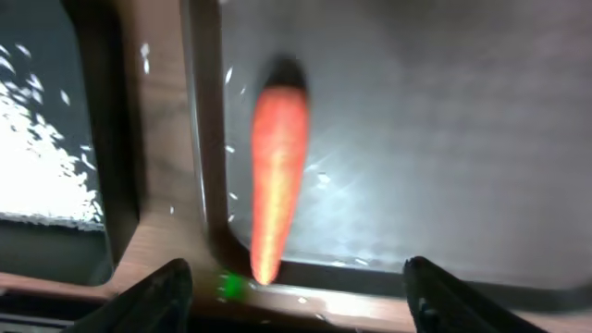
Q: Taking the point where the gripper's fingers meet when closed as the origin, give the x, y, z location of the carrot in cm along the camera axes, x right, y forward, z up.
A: (-0.8, 5.8, 5.5)
